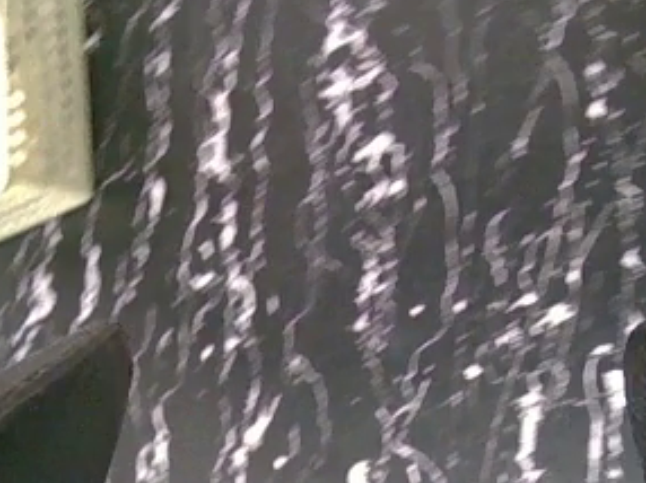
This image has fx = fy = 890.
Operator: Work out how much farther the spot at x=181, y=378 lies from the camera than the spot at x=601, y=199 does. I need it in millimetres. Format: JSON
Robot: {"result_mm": 144}
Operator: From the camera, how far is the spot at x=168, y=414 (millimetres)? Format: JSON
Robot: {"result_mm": 591}
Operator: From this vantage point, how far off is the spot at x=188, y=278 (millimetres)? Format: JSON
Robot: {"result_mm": 602}
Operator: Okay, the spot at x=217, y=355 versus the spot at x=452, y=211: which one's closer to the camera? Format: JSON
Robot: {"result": "spot at x=452, y=211"}
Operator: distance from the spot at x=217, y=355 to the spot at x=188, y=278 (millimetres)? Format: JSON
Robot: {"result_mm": 59}
